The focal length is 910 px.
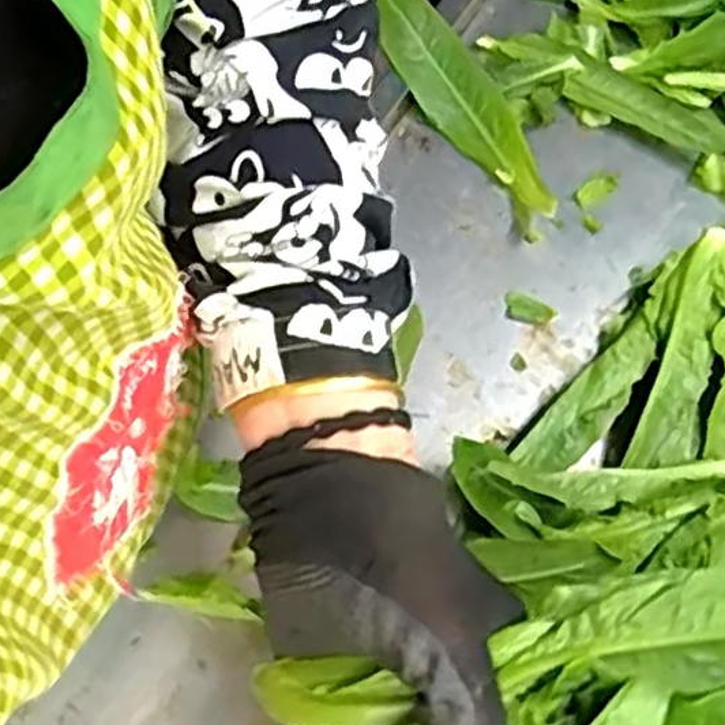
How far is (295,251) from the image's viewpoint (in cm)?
31.6

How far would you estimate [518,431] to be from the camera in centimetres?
48.2

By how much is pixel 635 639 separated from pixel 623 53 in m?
0.41

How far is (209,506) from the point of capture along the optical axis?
1.475 feet

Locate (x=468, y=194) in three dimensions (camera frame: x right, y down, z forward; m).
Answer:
(0.065, -0.104, 0.551)

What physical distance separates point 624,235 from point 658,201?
35mm

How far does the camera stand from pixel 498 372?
496 mm

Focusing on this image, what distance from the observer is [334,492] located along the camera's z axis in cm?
30.0

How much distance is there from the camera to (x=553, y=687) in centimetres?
30.5

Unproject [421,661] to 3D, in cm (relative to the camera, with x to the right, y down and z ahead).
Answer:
(1.8, 8.8, 28.1)

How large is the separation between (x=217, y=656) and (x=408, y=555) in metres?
0.17

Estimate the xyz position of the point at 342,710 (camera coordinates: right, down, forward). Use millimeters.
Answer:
(-6, 114, 314)

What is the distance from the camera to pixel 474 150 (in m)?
0.56

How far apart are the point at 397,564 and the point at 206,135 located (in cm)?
16.4

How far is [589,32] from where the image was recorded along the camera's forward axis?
588 millimetres

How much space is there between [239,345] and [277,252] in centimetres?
3.7

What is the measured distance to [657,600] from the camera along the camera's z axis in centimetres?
30.6
